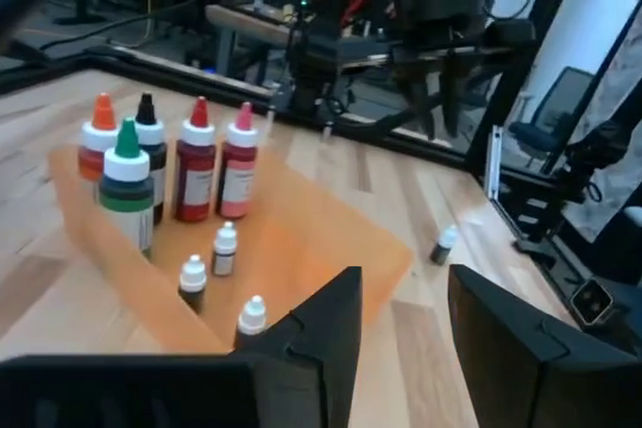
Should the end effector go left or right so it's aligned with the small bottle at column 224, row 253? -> left
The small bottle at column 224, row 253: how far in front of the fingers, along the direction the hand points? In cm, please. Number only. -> 20.0
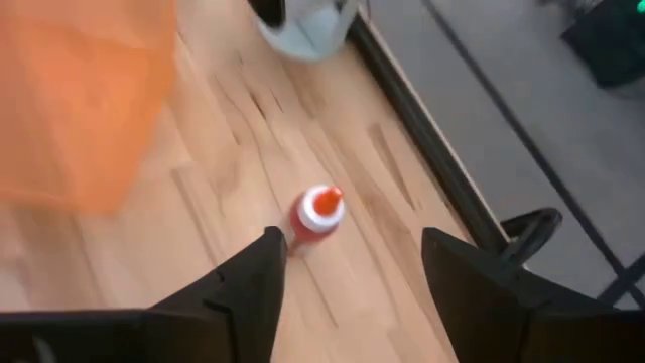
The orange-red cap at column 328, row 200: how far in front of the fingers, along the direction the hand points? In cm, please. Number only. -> 8.7
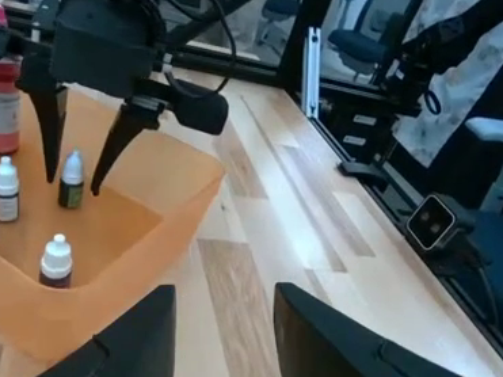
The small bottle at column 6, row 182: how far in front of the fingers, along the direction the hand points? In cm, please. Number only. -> 20.5
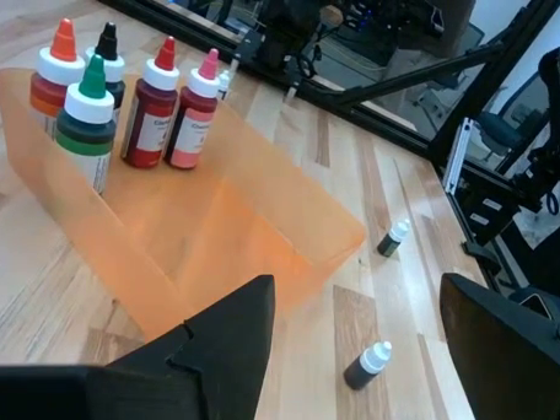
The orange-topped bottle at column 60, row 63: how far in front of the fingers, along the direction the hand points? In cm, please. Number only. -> 19.5
